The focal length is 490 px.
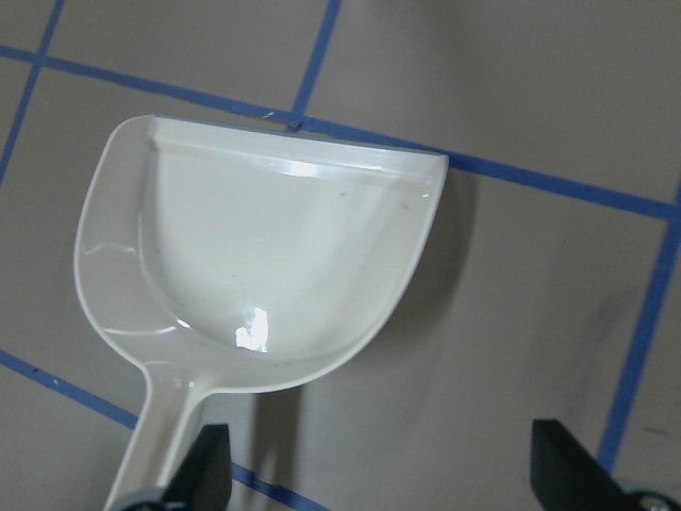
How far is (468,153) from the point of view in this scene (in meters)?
0.306

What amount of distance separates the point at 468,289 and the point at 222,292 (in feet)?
0.535

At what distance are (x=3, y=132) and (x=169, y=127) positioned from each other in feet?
0.548

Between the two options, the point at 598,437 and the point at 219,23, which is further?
the point at 219,23

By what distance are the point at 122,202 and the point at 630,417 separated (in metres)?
0.344

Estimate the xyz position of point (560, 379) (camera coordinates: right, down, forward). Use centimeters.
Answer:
(12.4, 6.9, 27.9)

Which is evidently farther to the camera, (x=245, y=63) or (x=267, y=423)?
(x=245, y=63)

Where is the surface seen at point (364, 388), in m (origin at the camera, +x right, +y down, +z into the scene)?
(0.014, 0.082, 0.308)

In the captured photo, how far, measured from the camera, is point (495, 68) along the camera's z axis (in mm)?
308

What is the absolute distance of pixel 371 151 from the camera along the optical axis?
12.53 inches

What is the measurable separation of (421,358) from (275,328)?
9.7 cm

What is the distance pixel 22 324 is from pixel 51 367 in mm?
44

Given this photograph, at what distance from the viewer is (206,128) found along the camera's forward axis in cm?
35.3

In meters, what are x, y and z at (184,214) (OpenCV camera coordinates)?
(-0.112, -0.030, 0.351)

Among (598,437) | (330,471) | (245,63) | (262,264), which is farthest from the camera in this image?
(245,63)

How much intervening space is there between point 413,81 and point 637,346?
20.6 cm

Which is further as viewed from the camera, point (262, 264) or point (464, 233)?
point (262, 264)

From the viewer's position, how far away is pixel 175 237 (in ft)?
1.159

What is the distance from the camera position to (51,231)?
38.5cm

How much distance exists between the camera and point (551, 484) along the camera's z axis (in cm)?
12.4

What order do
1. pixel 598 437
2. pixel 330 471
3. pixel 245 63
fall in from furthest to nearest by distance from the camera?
pixel 245 63 → pixel 330 471 → pixel 598 437

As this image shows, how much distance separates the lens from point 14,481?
36.9cm

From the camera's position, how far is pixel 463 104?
0.310 meters
